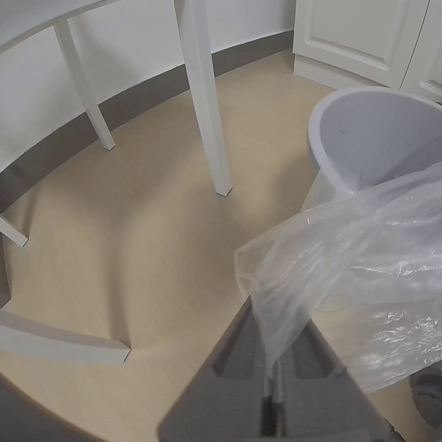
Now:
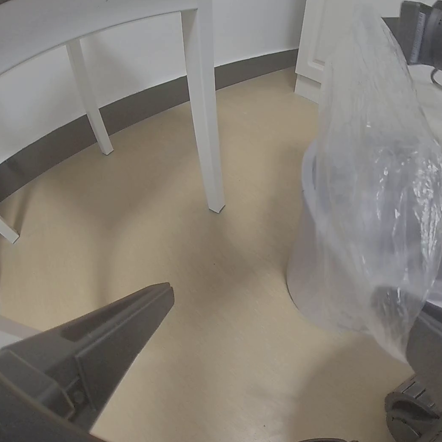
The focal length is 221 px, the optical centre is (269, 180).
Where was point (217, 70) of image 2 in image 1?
[214, 56]
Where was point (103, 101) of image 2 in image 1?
[101, 97]
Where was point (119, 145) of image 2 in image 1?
[121, 140]
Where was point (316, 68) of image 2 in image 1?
[314, 46]
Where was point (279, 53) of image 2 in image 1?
[275, 35]
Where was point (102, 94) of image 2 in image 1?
[100, 90]
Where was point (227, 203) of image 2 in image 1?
[235, 186]
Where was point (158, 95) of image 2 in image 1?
[156, 86]
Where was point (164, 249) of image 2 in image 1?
[174, 237]
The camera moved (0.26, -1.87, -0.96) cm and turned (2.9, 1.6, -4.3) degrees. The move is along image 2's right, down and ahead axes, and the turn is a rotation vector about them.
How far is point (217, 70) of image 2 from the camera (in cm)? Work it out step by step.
Same point in image 1: (214, 56)
Lens distortion: too large to triangulate
Depth ≈ 76.1 cm
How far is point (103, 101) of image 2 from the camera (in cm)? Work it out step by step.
Same point in image 1: (101, 97)
Lens distortion: too large to triangulate
Depth ≈ 50.7 cm
